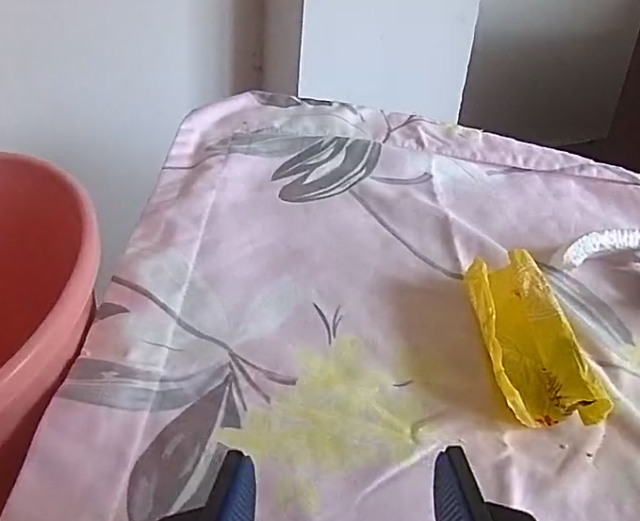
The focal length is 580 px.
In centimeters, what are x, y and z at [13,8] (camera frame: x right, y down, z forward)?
(-34.0, -28.6, 53.8)

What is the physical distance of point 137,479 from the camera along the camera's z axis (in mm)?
193

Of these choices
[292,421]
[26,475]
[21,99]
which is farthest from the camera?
[21,99]

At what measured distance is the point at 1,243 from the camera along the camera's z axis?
327 mm

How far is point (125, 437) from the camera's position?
20.4 centimetres

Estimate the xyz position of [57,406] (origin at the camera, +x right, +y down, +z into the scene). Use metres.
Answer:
(-0.103, 0.055, 0.205)

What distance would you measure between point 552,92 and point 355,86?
79.3 centimetres

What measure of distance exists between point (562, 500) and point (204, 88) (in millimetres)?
667

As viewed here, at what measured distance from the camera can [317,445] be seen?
215 mm

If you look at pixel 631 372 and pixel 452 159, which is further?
pixel 452 159

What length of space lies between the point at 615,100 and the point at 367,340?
4.897 ft

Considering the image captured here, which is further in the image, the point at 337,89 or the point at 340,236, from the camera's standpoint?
the point at 337,89

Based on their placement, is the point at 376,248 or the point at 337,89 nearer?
the point at 376,248

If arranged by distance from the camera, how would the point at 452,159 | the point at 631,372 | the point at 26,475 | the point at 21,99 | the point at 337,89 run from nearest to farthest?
1. the point at 26,475
2. the point at 631,372
3. the point at 452,159
4. the point at 21,99
5. the point at 337,89

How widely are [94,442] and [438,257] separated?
0.20 metres

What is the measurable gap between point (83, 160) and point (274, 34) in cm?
28.9

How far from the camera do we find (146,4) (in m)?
0.62

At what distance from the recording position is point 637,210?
365mm

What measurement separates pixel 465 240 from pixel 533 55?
1043 millimetres

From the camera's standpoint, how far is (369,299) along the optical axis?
0.28 meters

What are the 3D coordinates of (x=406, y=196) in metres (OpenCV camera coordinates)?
(0.053, -0.039, 0.352)

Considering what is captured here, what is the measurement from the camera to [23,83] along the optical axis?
59.6 cm

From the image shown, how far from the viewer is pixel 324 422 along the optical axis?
0.731 ft
